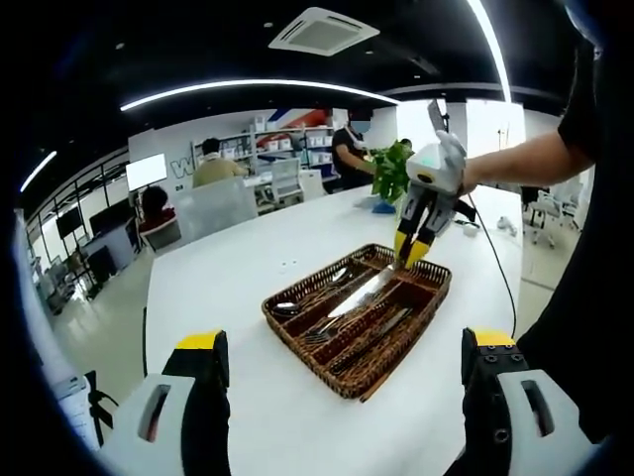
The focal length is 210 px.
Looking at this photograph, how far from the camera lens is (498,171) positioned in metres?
0.26

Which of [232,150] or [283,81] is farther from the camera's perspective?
[232,150]

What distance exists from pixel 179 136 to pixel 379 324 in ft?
16.80

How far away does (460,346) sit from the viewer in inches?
11.74

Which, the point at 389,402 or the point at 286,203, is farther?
the point at 286,203

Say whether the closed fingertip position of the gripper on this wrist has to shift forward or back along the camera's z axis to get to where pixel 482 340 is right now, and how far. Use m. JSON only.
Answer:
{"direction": "back", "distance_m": 0.049}

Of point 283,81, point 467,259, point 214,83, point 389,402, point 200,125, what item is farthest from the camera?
point 200,125

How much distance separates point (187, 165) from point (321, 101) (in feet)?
12.11

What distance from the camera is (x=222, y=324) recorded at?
39.3 centimetres

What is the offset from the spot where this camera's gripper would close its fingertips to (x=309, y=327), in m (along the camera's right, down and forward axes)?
(-0.050, 0.112, 0.256)

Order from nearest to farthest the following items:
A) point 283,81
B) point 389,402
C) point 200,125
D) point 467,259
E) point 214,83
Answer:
point 389,402 → point 467,259 → point 214,83 → point 283,81 → point 200,125

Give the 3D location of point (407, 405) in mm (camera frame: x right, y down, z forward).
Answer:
(105, 239, 229)

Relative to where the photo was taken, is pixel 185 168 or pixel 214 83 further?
pixel 185 168

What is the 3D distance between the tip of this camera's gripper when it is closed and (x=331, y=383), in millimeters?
197

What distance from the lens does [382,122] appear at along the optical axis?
5.34 meters

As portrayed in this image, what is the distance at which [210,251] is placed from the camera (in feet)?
2.46

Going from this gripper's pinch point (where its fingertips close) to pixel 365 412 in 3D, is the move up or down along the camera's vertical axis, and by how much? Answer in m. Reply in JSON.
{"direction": "down", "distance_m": 0.192}

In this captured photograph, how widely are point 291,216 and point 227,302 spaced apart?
0.65 metres

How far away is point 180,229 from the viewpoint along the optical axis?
2.852 feet

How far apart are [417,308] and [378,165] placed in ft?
2.15

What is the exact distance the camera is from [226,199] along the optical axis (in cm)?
104.3

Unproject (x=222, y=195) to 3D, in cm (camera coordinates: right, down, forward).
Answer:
(-64.4, -27.0, 102.5)

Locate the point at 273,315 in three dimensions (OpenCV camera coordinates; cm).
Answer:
(-12.7, 14.5, 39.0)

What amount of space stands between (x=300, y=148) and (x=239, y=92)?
2.04 metres

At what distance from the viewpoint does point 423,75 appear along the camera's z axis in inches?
125.10

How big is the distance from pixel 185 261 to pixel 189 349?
0.82 m

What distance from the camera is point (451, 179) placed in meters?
0.24
